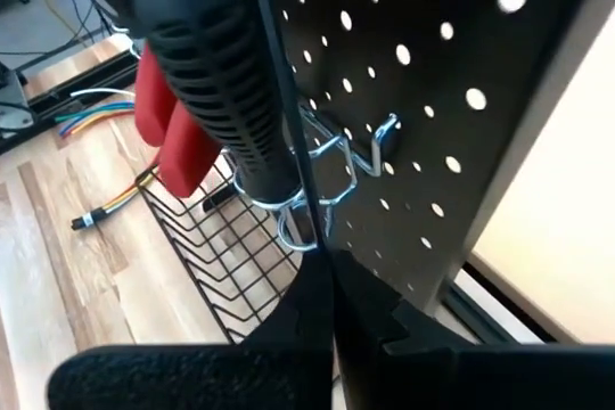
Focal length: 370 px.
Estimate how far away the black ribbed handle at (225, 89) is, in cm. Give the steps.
Real span ~ 2.5 cm
Edges: (191, 112), (270, 61)
Span in pixels = sqrt((270 - 191)**2 + (112 - 61)**2) = 94 px
Distance from the camera = focal length * real span / span in pixels = 370 * 2.5 / 94 = 9.8 cm
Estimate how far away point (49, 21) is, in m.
2.260
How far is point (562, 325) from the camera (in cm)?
35.0
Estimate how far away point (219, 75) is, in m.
0.090
